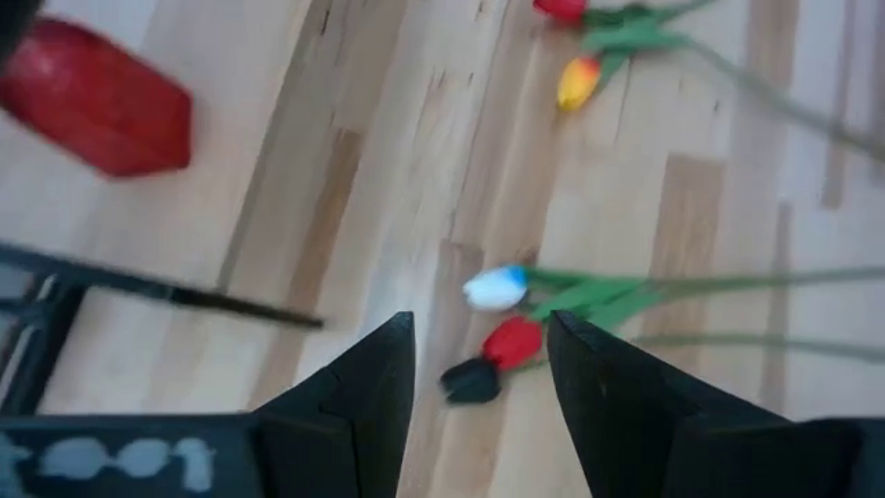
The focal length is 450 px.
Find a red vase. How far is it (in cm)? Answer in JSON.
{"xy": [85, 94], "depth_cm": 21.0}
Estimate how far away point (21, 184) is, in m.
0.274
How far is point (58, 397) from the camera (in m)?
0.396
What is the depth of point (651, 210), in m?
0.369
